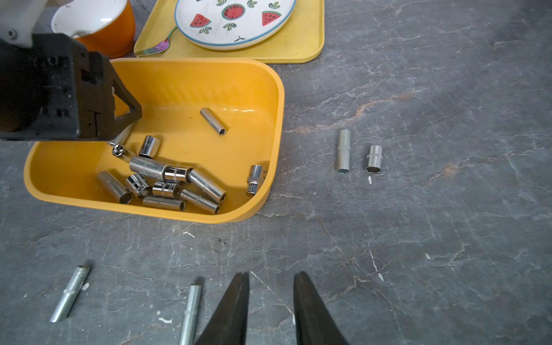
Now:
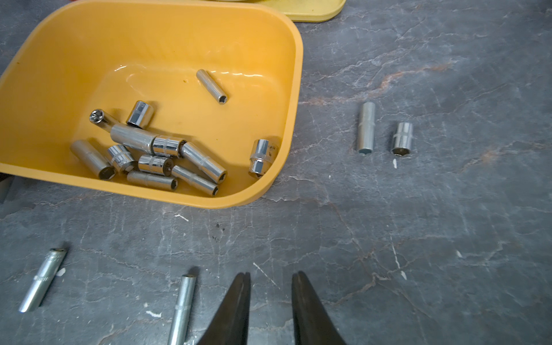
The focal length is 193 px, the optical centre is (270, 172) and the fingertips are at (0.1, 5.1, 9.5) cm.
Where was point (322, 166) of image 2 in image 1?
[307, 185]
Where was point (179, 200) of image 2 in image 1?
[187, 218]
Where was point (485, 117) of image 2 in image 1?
[445, 136]
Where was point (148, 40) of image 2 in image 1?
[161, 87]
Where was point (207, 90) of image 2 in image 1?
[209, 124]
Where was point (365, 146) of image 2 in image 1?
[343, 166]
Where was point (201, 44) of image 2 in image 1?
[204, 88]
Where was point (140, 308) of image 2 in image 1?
[154, 316]
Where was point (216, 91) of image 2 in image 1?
[216, 125]
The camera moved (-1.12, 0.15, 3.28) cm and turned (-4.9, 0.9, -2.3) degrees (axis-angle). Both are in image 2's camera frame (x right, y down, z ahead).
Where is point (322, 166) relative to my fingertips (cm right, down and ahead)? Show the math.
In image 1: (307, 185)
Lens distortion: small
With the camera's turn undone = (307, 185) rotated by (4.9, -0.9, 2.3) degrees = (304, 170)
Shift in x = 304 − 322 = -18 px
Pixels from centre = 304 − 270 = 34 px
Depth = (focal length × move right − pixels from centre × move ahead) ÷ shift = (193 × (-1.12) − 34 × 3.28) ÷ (-18) = (-216.16 − 111.52) ÷ (-18) = -327.68 ÷ (-18) = 18.2 cm
Right of the camera = (x − centre x) × depth ÷ focal length = (322 − 270) × 18.2 ÷ 193 = 4.9 cm
Down from the camera = (y − centre y) × depth ÷ focal length = (166 − 172) × 18.2 ÷ 193 = -0.6 cm
From the fingertips = (right, down, depth) − fingertips = (4.9, -0.6, 18.2) − (0.1, 5.1, 9.5) = (4.8, -5.7, 8.7) cm
Between the fingers? no
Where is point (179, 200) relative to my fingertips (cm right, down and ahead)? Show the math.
In image 1: (187, 218)
Lens distortion: small
With the camera's turn undone = (187, 218) rotated by (4.9, -0.9, 2.3) degrees = (183, 198)
Shift in x = 183 − 179 = 4 px, too small to triangulate
Depth by eye ≈ 11.8 cm
Right of the camera = (x − centre x) × depth ÷ focal length = (179 − 270) × 11.8 ÷ 193 = -5.6 cm
Down from the camera = (y − centre y) × depth ÷ focal length = (200 − 172) × 11.8 ÷ 193 = 1.7 cm
From the fingertips = (right, down, depth) − fingertips = (-5.6, 1.7, 11.8) − (0.1, 5.1, 9.5) = (-5.7, -3.4, 2.3) cm
Between the fingers? no
